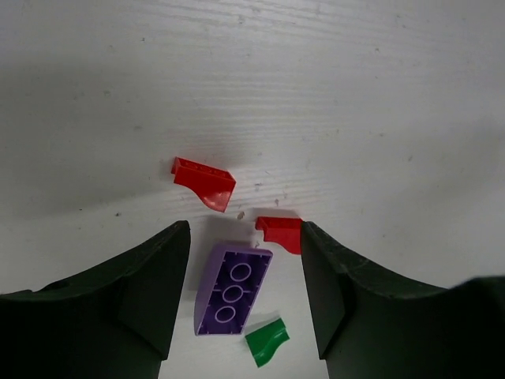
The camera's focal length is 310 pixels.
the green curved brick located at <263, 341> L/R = Right
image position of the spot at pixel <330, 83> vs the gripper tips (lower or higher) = Higher
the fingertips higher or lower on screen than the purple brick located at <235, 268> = Higher
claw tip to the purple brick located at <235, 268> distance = 1.8 in
